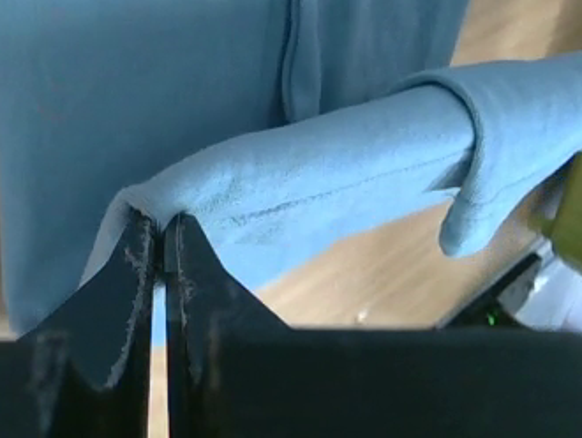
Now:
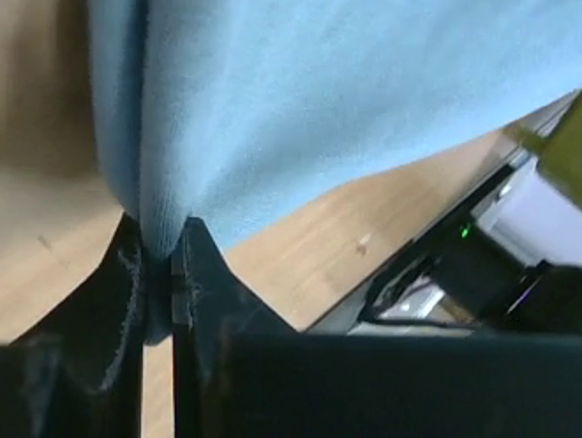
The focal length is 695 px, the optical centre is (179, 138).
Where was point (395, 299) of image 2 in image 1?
hidden
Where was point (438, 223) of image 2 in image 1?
[463, 310]
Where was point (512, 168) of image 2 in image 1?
[538, 256]
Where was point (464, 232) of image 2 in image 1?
[491, 318]
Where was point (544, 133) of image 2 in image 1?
[551, 215]
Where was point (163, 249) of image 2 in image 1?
on the gripper
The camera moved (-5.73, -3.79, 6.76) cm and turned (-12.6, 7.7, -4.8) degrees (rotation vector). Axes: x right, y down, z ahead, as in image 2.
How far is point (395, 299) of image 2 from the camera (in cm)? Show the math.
Same point in image 1: hidden, so can't triangulate
Estimated depth ≈ 55.8 cm
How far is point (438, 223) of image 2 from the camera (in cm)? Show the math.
Same point in image 1: (463, 310)
Lens distortion: small
Without the rotation = (463, 310) rotated by (12.6, -7.7, 4.8) degrees = (344, 167)
Parallax in x = 344 − 438 = -94 px
Pixels from centre = 344 − 179 = 165 px
Depth = (focal length × move right − pixels from centre × move ahead) / parallax = (695 × (-5.73) − 165 × 6.76) / (-94) = (-3982.35 − 1115.4) / (-94) = -5097.75 / (-94) = 54.2 cm
